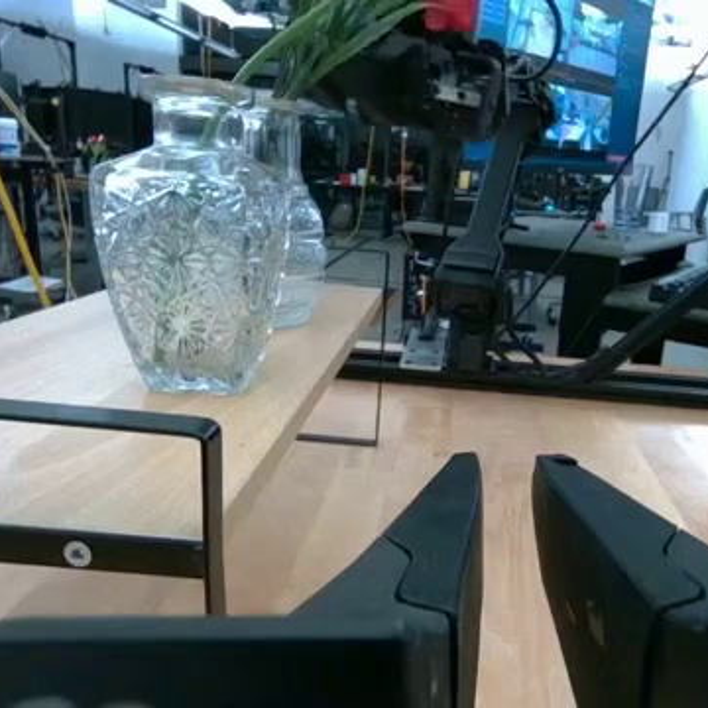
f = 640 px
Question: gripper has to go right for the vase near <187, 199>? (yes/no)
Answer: no

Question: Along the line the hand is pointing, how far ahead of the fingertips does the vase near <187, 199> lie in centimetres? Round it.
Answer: 15 centimetres

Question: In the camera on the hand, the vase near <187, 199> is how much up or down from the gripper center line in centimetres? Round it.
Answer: up by 3 centimetres

